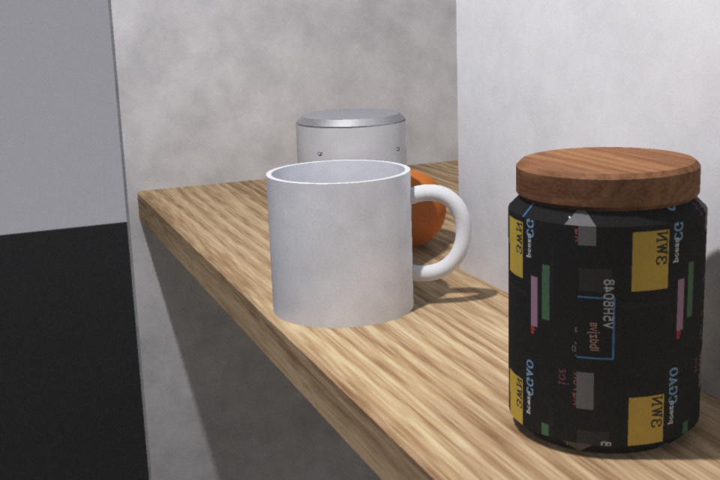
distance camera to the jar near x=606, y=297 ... 42 cm
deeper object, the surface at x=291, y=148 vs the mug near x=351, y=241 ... the surface at x=291, y=148
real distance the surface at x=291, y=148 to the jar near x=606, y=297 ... 74 cm
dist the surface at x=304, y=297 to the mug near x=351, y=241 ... 4 cm
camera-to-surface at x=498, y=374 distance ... 54 cm
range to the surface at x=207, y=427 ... 117 cm
